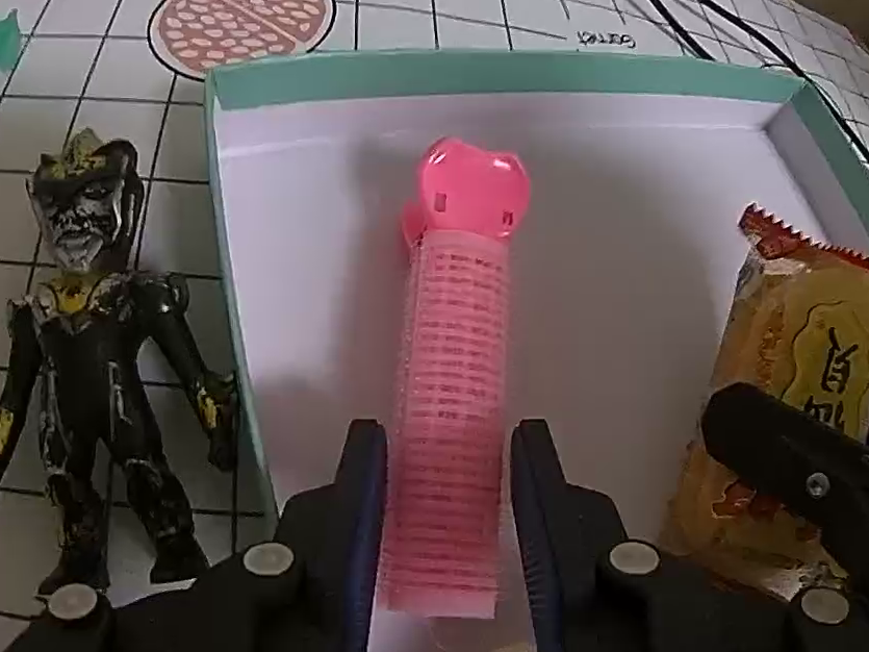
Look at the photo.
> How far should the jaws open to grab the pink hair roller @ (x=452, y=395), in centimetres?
2.3 centimetres
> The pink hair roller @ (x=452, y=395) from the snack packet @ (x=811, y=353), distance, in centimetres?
8.6 centimetres
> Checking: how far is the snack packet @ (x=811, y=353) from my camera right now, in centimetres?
13.3 centimetres
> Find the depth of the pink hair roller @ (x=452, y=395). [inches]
5.0 inches
